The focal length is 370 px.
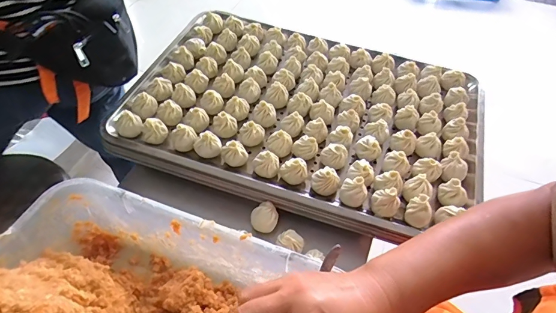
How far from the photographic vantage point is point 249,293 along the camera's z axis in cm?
27.3

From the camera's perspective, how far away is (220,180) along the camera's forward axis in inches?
21.69

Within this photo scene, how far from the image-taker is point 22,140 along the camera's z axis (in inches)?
56.68

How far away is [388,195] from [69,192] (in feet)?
1.314

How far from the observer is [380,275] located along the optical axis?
28.5 centimetres

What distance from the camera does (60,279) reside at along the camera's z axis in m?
0.367

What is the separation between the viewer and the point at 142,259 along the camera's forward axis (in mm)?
509

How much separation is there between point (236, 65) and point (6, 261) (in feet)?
1.450

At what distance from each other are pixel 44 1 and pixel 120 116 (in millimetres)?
220

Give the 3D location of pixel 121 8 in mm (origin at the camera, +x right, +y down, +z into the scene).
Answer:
(-288, -274, 688)

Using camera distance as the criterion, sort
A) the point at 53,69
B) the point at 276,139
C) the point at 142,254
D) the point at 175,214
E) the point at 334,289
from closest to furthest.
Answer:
the point at 334,289 < the point at 175,214 < the point at 142,254 < the point at 276,139 < the point at 53,69

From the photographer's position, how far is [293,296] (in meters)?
0.250

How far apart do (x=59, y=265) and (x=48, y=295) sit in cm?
7.6

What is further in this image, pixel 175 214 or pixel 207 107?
pixel 207 107

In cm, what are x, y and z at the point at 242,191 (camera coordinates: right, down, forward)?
(-5.2, 5.3, 55.1)

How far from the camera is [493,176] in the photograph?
163.4 cm

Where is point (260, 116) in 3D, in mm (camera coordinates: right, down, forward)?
(-28, -66, 610)

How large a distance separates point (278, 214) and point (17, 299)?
12.37 inches

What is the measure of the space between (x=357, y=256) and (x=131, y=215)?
0.319 metres

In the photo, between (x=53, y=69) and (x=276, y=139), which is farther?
(x=53, y=69)

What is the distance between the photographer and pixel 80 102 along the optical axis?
2.405 feet

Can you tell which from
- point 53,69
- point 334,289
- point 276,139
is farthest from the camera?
point 53,69

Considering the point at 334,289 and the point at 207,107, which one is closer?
the point at 334,289
